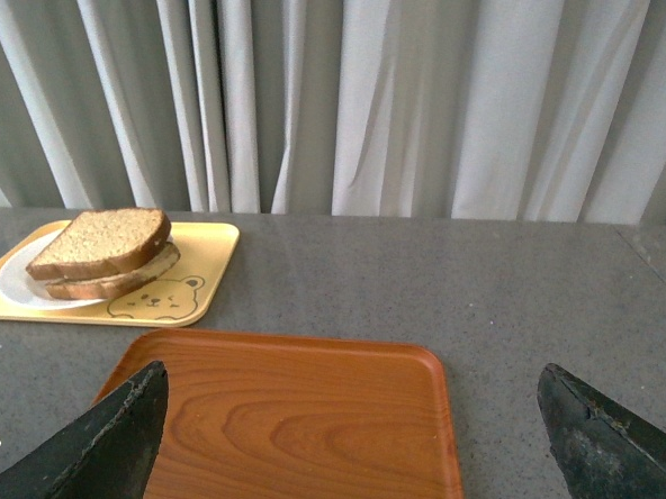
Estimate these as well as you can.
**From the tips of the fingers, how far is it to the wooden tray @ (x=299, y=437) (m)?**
0.285 m

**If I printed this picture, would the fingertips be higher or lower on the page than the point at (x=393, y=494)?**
higher

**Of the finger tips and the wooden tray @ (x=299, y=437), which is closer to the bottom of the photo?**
the wooden tray @ (x=299, y=437)

